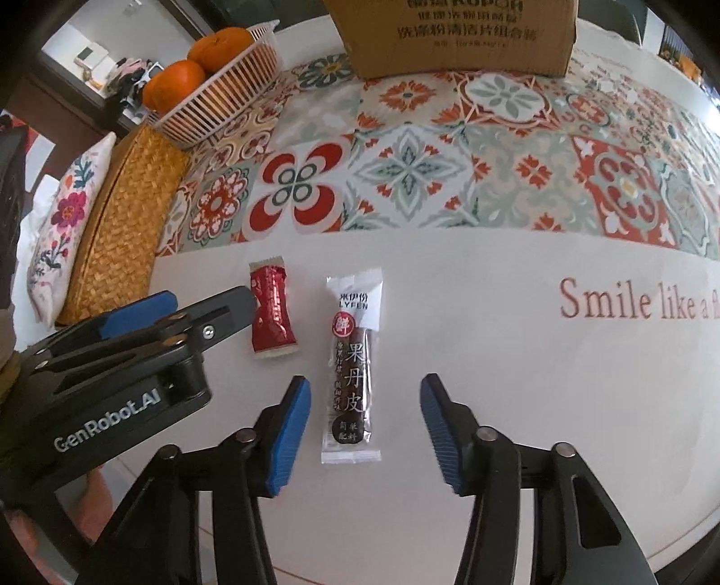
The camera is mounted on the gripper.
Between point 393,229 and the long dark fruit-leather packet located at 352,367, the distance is 8.9 centimetres.
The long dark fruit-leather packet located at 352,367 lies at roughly 14.4 centimetres from the camera.
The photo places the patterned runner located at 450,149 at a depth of 17.3 centimetres.
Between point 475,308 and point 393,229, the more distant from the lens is point 393,229.
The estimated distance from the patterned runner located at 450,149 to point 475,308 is 12.0 centimetres.
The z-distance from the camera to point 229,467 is 5.9 centimetres.
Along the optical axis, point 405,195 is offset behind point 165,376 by 11.3 centimetres.
